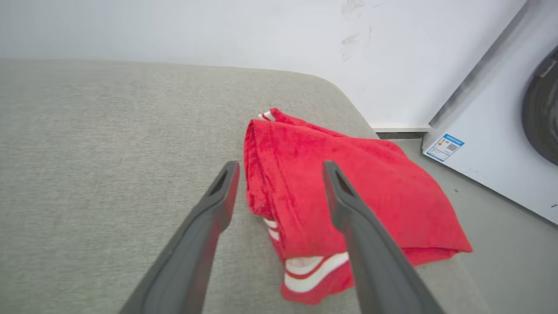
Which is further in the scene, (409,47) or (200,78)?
(409,47)

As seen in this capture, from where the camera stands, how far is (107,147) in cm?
20.3

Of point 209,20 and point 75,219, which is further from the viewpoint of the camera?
point 209,20

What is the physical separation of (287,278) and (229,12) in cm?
51.2

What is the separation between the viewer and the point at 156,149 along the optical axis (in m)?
0.21

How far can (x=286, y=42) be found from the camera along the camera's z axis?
1.716ft

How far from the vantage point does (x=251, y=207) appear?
0.16 metres

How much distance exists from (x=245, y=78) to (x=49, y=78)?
266 millimetres

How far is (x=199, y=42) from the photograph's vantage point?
19.06 inches

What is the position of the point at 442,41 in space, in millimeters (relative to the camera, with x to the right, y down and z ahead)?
(461, -319, 583)

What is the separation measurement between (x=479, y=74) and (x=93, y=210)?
3.151 ft

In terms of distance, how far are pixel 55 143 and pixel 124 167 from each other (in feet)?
0.25

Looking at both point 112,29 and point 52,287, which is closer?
point 52,287

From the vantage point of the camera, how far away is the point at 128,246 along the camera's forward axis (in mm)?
152

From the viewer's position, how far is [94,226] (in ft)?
0.51

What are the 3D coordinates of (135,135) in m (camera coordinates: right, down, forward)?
(-0.149, -0.020, 0.220)

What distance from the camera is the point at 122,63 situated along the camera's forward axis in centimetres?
32.9
